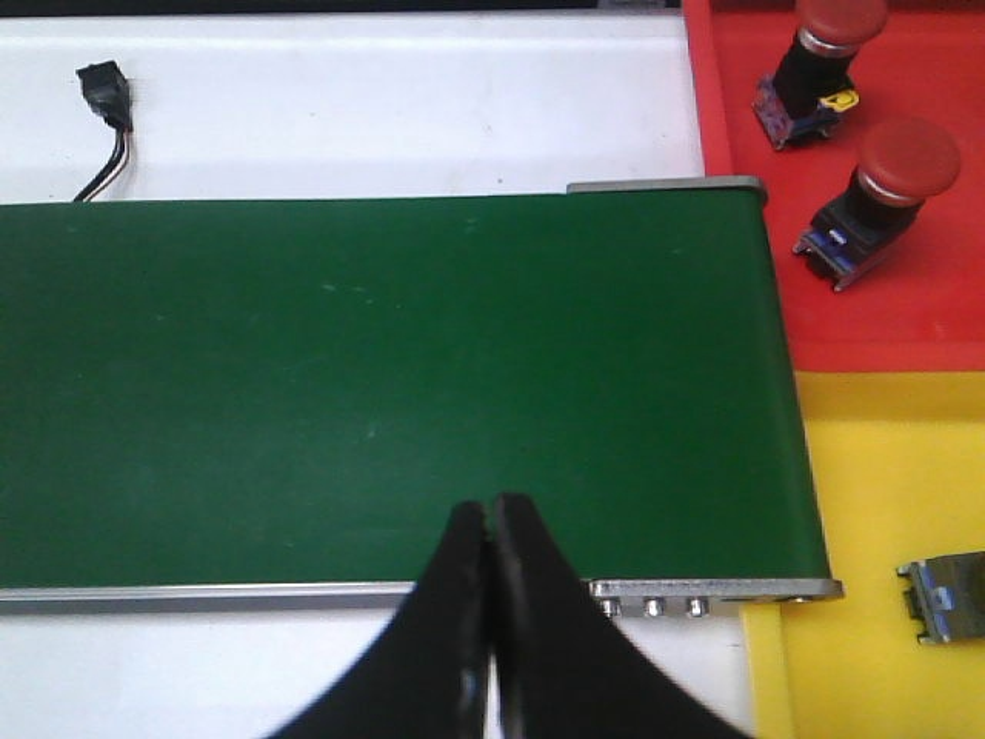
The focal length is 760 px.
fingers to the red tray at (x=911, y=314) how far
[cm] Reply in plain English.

The gap between the jaw tips and the red tray at (x=911, y=314) is about 31.0 centimeters.

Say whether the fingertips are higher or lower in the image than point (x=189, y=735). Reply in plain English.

In the image, the fingertips appear higher than point (x=189, y=735).

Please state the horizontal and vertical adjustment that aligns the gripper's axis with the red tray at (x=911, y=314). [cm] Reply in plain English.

The alignment correction needed for the red tray at (x=911, y=314) in the gripper's own frame is 19.2 centimeters right and 3.7 centimeters down.

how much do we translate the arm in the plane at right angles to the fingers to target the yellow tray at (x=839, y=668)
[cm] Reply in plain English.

Pointing the fingers straight at the yellow tray at (x=839, y=668) calls for a shift of 13.0 centimeters right and 14.5 centimeters down.

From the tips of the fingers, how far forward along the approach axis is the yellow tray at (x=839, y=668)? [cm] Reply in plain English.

Along the tool axis, the yellow tray at (x=839, y=668) sits beyond the tool tip by 13.4 centimeters.

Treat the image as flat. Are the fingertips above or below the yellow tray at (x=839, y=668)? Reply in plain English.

The fingertips appear above the yellow tray at (x=839, y=668) in the image.

